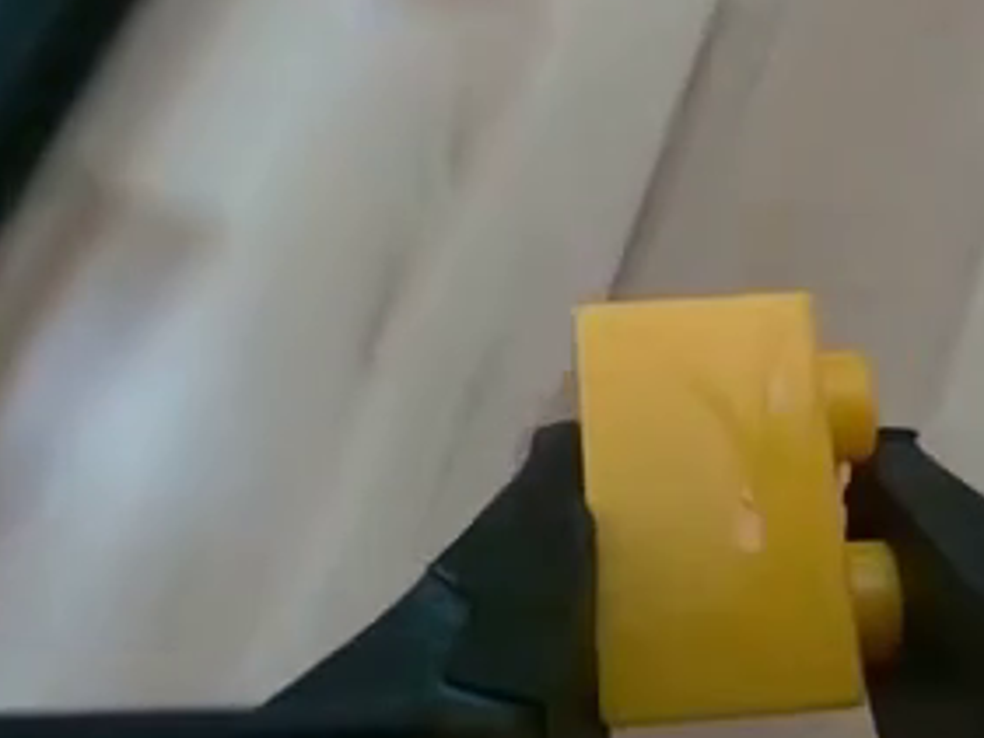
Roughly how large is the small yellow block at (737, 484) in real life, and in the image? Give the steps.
Real size ≈ 3.3 cm
Endpoints: (723, 299), (755, 718)
Size in pixels = √((755 - 723)² + (718 - 299)²) = 420 px
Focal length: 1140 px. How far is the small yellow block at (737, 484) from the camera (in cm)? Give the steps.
Distance = focal length × real size / size in pixels = 1140 × 3.3 / 420 = 9.0 cm
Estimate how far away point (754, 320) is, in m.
0.095
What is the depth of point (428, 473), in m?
0.179
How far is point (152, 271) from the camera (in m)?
0.213
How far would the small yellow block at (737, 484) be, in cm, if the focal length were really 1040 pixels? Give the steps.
Distance = focal length × real size / size in pixels = 1040 × 3.3 / 420 = 8.2 cm
